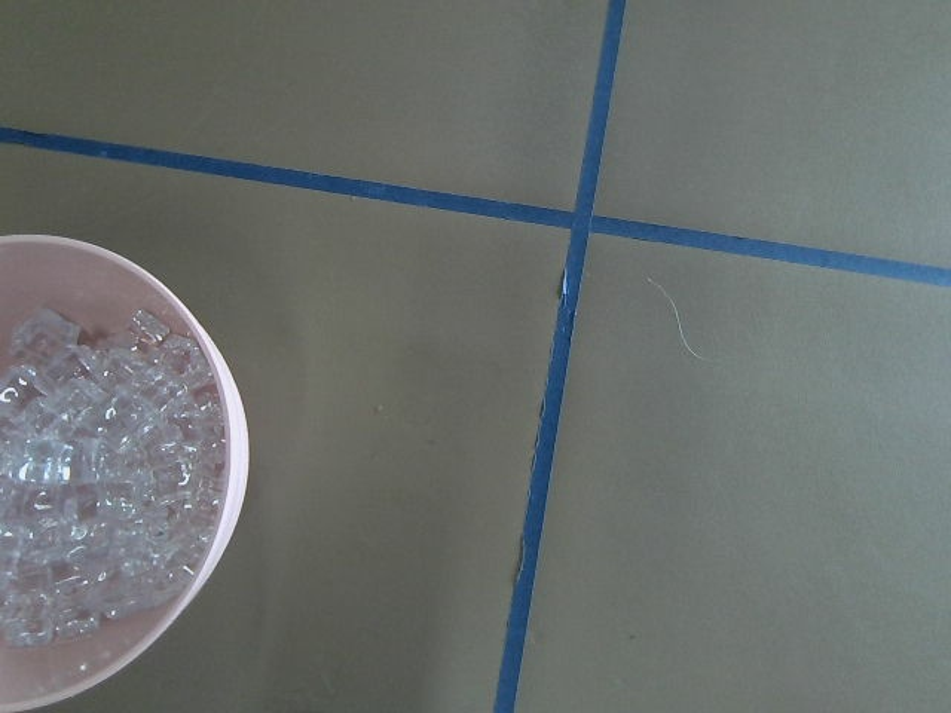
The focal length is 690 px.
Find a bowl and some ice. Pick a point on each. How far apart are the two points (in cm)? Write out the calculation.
Bowl: at (75, 278), depth ≈ 33.4 cm
Ice: at (110, 419), depth ≈ 34.3 cm
Offset in the image plane ≈ 7.1 cm
Depth offset = 34.3 − 33.4 = 0.9 cm
Straight-line distance = √(offset in the image plane² + depth offset²) = √(7.1² + 0.9²) = 7.2 cm
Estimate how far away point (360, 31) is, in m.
0.421
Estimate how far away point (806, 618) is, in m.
0.362
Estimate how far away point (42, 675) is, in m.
0.312
